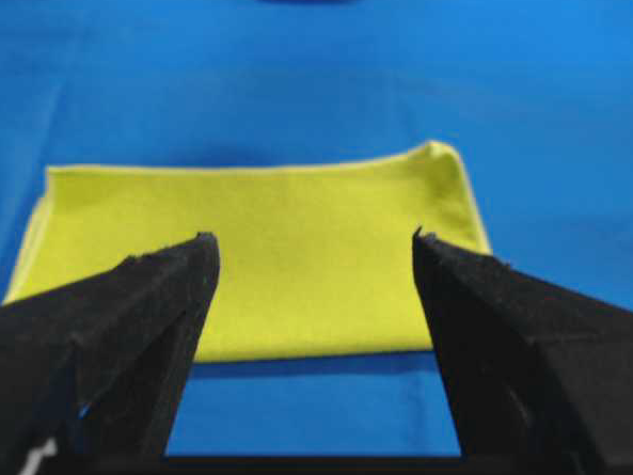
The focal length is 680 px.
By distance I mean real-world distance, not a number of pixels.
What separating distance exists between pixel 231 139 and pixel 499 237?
0.676 feet

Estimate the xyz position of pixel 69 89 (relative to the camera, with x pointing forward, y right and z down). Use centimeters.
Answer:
(55.0, -20.1, -12.1)

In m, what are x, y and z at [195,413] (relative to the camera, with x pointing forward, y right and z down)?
(0.344, -0.061, 0.089)

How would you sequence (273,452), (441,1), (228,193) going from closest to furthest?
(273,452), (228,193), (441,1)

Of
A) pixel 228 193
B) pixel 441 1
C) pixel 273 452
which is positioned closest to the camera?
pixel 273 452

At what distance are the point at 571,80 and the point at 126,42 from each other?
15.08 inches

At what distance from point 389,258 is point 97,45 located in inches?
13.79

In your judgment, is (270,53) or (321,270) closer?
(321,270)

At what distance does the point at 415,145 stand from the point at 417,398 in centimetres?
21.0

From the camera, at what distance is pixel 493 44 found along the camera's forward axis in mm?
591

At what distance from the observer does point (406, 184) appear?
18.14 inches

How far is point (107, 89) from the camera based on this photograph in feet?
1.804

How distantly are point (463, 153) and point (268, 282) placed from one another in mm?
183

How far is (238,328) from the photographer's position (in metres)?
0.377

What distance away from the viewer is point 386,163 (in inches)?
18.73

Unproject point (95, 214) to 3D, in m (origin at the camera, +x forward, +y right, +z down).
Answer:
(0.444, -0.145, -0.015)

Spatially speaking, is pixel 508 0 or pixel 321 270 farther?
pixel 508 0

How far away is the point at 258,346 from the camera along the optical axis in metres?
0.368

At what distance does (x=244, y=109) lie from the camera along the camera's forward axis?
1.739 ft

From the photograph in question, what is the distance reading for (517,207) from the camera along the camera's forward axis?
45.0 centimetres

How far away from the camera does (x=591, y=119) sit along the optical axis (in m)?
0.516

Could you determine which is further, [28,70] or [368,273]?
[28,70]

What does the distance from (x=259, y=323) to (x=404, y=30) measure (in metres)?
0.346
